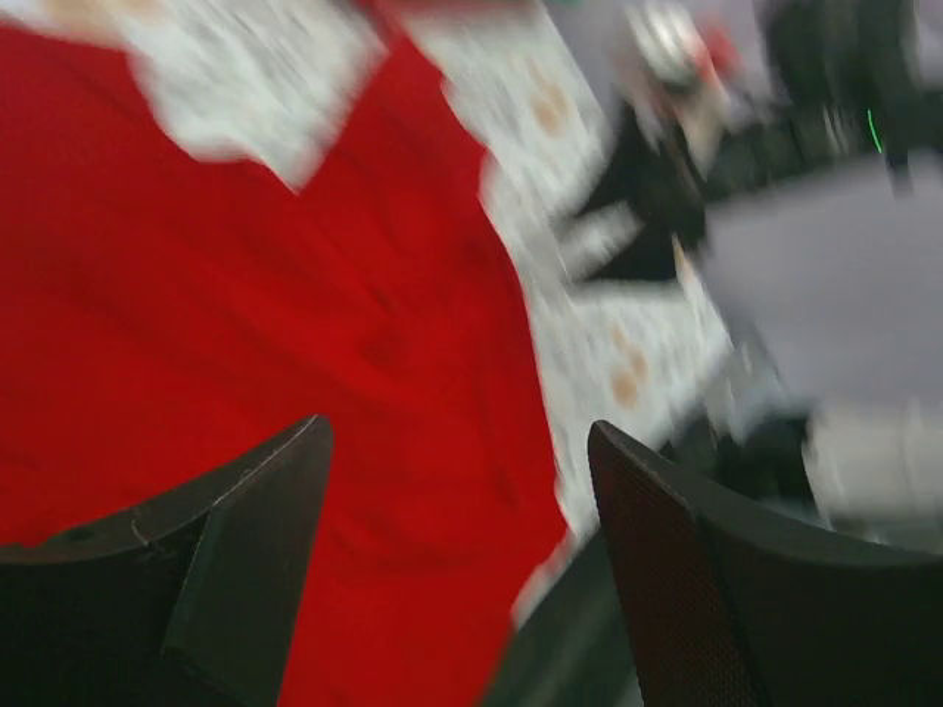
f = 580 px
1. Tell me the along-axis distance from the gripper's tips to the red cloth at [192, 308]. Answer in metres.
0.166 metres.
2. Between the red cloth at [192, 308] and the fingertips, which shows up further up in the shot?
The red cloth at [192, 308].
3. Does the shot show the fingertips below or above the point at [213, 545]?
Above.
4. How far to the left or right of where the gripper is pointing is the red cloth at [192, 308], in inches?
Left by 6.4 inches.
